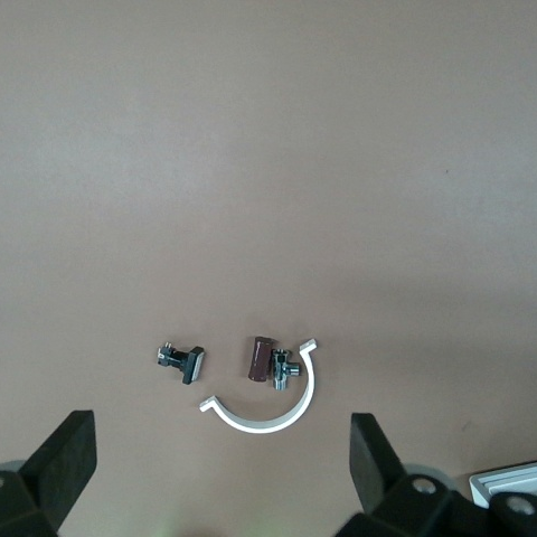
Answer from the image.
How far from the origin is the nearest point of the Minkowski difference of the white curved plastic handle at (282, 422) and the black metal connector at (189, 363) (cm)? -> 4
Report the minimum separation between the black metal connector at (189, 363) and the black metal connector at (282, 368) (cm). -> 10
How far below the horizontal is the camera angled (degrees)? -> 83
